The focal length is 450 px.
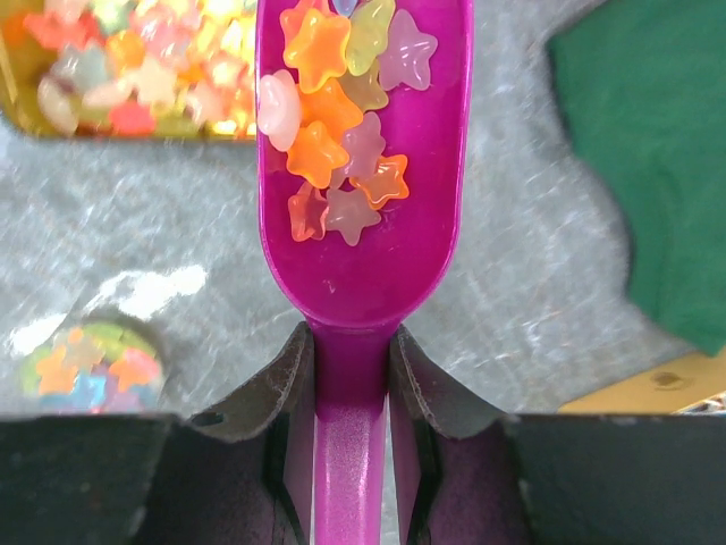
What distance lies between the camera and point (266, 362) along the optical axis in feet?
0.96

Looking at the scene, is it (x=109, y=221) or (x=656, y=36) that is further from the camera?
(x=656, y=36)

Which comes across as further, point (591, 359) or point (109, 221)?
point (591, 359)

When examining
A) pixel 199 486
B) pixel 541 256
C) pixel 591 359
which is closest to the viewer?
pixel 199 486

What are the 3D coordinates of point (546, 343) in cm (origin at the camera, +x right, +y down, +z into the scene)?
(14.5, 5.5, 34.7)

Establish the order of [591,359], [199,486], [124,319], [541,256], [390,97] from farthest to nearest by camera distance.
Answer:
[591,359]
[541,256]
[124,319]
[390,97]
[199,486]

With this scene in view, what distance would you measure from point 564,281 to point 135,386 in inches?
11.82

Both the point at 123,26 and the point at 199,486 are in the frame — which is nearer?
the point at 199,486

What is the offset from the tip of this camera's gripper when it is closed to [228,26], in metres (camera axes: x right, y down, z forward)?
(-0.058, -0.133, 0.050)

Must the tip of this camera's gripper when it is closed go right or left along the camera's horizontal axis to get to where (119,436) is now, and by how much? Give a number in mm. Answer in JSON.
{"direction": "left", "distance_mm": 16}

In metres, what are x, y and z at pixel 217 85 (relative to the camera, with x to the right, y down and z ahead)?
(-0.067, -0.087, 0.205)

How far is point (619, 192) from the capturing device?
1.001 feet

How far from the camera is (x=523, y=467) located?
1.33 inches

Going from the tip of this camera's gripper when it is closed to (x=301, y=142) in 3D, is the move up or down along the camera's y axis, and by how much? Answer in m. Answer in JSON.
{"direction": "up", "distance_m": 0.055}

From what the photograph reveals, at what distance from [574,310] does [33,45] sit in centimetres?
36.7

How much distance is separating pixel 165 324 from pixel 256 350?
0.192ft

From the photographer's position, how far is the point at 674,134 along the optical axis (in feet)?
0.98

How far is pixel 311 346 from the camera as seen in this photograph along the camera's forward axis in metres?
0.12

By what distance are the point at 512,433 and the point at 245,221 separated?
24.7 centimetres

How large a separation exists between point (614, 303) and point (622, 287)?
0.01 m

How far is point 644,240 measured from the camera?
32.3cm

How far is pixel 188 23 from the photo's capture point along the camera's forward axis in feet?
0.65

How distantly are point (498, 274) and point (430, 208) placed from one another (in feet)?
0.70

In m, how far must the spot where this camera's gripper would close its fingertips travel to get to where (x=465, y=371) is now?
0.21

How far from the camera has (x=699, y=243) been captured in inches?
12.83

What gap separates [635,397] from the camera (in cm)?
35.5

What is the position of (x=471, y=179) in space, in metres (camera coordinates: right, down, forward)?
(0.073, -0.062, 0.292)
